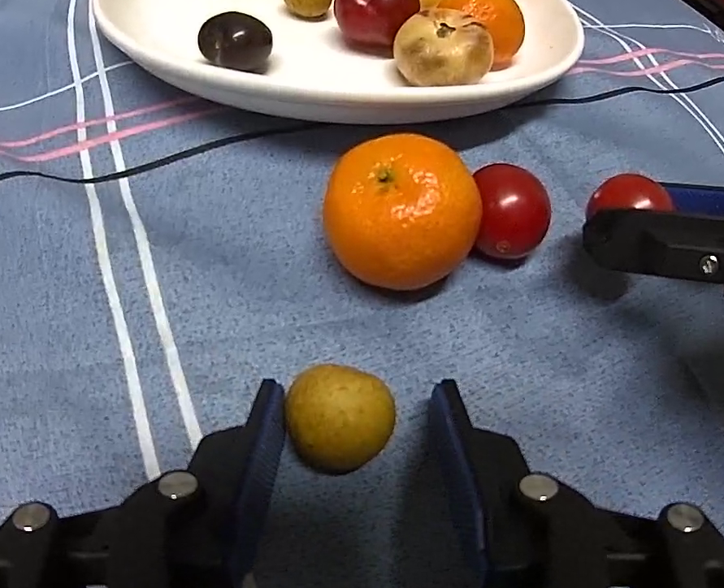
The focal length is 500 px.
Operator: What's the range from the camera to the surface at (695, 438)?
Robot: Roughly 5.2 in from the viewpoint.
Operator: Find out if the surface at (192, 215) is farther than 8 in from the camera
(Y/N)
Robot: N.
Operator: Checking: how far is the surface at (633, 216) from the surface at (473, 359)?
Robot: Approximately 2.4 in.
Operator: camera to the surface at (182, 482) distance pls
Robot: It's about 3.1 in away.
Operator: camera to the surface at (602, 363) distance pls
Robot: 5.7 in from the camera.
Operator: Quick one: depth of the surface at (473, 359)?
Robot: 5.6 in.
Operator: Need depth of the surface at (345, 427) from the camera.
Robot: Around 4.2 in.
